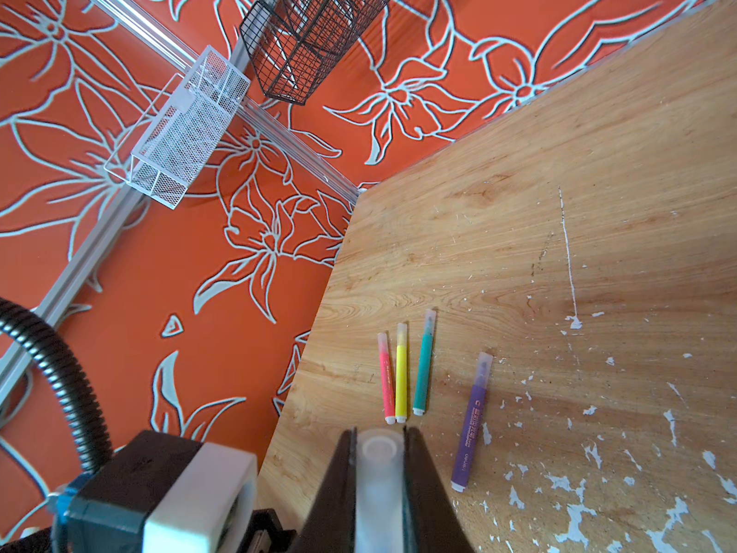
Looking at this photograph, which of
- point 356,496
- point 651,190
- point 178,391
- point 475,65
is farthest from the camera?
point 178,391

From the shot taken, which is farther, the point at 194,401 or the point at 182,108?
the point at 194,401

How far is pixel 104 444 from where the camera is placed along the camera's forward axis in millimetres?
109

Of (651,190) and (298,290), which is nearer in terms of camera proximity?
(651,190)

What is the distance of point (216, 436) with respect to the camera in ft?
2.125

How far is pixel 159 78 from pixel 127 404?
0.607 metres

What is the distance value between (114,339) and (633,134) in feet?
2.710

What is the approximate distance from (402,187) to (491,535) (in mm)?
587

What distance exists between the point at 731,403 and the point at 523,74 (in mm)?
490

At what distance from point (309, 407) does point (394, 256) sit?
1.038ft

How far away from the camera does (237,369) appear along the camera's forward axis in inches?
26.96

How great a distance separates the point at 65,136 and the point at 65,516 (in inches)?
27.85

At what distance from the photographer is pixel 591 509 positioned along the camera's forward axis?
0.783 ft

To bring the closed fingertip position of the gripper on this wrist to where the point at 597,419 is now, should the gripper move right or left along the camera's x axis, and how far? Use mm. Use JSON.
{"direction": "right", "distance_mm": 192}

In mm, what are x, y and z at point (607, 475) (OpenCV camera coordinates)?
(188, 146, 240)

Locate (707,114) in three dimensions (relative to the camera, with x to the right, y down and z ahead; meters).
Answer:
(0.334, -0.149, 0.287)

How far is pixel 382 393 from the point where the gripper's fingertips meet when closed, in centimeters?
39.2

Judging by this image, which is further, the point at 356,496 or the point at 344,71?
the point at 344,71

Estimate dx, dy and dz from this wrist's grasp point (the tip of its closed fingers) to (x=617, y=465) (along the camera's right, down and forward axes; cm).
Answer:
(19.2, 9.0, 14.2)

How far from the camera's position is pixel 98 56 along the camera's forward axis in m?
0.598

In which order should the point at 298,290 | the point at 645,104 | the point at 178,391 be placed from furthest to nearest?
the point at 298,290 → the point at 178,391 → the point at 645,104

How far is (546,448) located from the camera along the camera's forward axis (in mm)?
278

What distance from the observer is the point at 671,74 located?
1.082ft

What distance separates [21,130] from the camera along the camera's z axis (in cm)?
52.8

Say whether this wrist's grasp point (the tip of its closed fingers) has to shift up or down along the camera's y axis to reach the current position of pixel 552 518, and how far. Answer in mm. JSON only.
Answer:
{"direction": "down", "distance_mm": 139}

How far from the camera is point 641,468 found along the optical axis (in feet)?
0.745

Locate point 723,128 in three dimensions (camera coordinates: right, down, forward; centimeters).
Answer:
(33.3, -12.9, 27.2)
